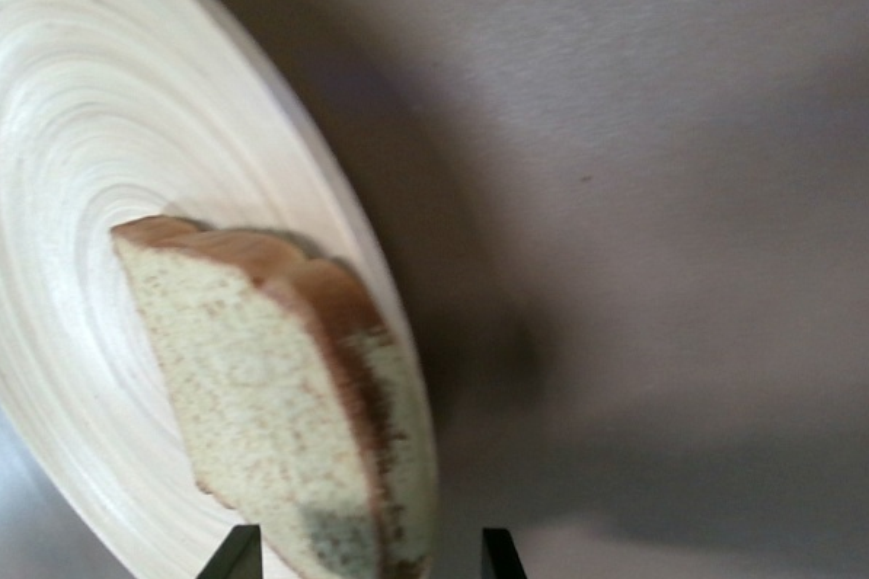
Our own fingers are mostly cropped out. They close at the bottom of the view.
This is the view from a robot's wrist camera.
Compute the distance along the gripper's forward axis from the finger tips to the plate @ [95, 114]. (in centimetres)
4.2 centimetres.
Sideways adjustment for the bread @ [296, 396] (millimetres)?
Left 18 millimetres.
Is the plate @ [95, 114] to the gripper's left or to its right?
Left.
